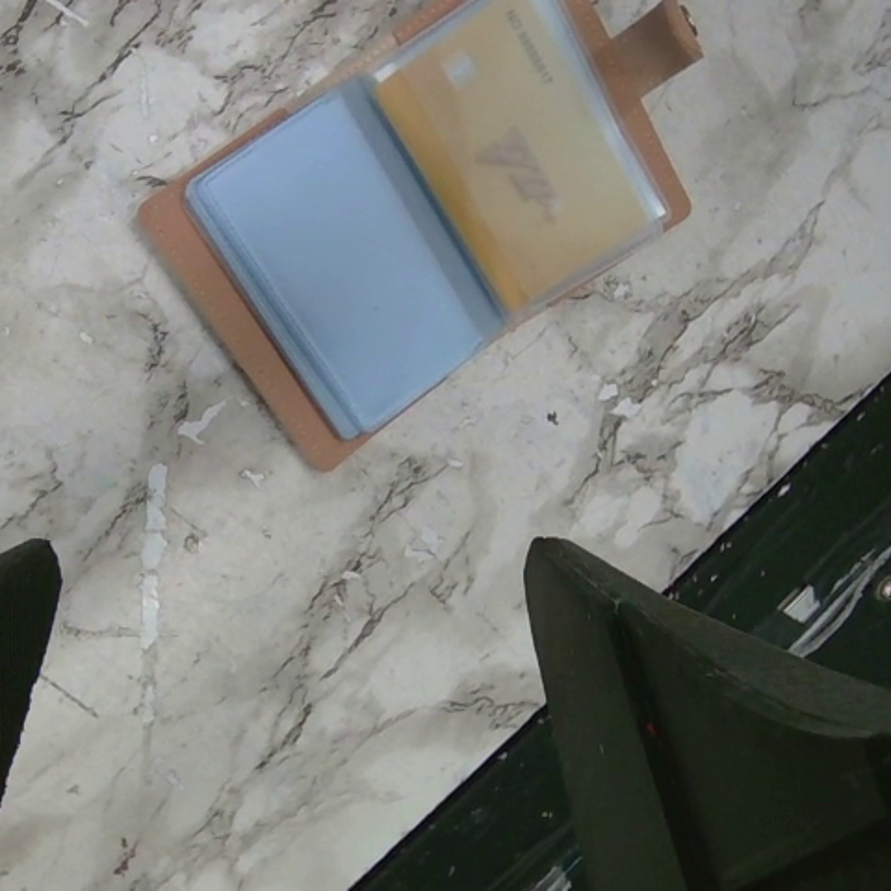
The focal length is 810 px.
Query: Supposing the image were spun a quarter turn four times, would the pale blue card at column 344, row 260 lie to the right or left of the gold-yellow card at column 520, row 149?
A) right
B) left
Result: B
Query: Reading this image like a line of English text, which would you reach first, the pale blue card at column 344, row 260 or the gold-yellow card at column 520, row 149?
A) the pale blue card
B) the gold-yellow card
Result: A
